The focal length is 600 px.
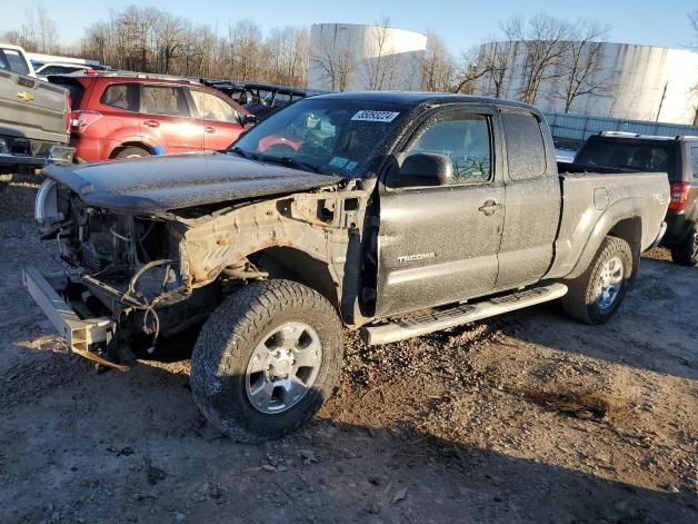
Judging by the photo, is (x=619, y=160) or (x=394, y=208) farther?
(x=619, y=160)

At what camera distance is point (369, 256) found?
12.3 ft

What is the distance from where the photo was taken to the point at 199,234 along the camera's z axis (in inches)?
118

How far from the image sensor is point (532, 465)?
3.44 meters

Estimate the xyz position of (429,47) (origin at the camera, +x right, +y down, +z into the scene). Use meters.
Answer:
(7.07, -18.83, 52.22)

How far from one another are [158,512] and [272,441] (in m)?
0.79

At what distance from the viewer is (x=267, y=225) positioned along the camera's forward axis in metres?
3.28

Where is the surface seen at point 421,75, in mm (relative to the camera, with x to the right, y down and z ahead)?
(6320, -16215, 51666)

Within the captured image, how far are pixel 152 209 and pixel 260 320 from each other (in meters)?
0.81

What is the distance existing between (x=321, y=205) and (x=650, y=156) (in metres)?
6.52

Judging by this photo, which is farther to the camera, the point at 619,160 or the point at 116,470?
the point at 619,160

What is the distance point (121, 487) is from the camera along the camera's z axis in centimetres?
294

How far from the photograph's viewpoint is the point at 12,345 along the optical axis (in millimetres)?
4262

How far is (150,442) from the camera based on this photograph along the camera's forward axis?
11.0 feet

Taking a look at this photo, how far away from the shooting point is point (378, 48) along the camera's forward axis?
51395 millimetres

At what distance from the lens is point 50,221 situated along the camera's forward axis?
397cm

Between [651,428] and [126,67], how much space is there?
54.4 metres

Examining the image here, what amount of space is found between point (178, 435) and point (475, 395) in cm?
203

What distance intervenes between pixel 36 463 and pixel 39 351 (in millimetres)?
1349

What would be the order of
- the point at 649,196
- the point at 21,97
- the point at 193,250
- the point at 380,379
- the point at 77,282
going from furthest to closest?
1. the point at 21,97
2. the point at 649,196
3. the point at 380,379
4. the point at 77,282
5. the point at 193,250

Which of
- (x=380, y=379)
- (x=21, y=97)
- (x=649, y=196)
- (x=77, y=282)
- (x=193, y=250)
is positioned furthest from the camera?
(x=21, y=97)

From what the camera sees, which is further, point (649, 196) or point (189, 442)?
point (649, 196)

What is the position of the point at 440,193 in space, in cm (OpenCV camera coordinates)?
(62, -47, 402)
